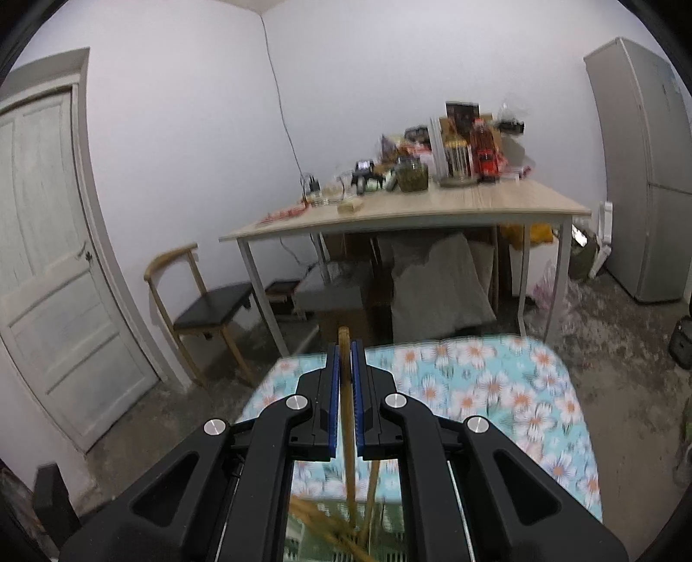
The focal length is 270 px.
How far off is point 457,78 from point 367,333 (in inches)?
70.47

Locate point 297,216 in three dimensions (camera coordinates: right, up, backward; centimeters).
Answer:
(-16.7, 25.2, -94.4)

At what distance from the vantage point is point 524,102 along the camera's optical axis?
1.041m

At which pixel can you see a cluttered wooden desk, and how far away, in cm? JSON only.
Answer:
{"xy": [433, 208], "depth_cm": 63.7}

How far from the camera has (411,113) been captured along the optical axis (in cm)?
156.8

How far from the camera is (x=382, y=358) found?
48.4cm

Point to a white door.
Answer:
(48, 268)

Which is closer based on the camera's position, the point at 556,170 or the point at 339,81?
the point at 556,170

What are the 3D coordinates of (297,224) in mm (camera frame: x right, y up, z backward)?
(-140, 189, -801)

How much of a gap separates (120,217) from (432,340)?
1650 mm

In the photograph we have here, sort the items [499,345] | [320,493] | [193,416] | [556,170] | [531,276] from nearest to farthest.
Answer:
1. [320,493]
2. [499,345]
3. [193,416]
4. [531,276]
5. [556,170]

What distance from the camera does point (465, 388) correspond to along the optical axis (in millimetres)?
387

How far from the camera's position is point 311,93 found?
1.758m

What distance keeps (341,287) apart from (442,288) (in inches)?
19.32

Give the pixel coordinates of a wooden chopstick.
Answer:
[346, 415]

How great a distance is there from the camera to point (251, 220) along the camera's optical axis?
1.721 metres

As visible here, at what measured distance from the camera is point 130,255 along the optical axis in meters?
0.981

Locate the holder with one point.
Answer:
[346,536]

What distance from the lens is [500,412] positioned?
1.047 feet

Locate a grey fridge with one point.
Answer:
[640, 164]

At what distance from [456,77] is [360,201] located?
57.49 inches

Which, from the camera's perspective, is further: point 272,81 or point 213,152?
point 272,81
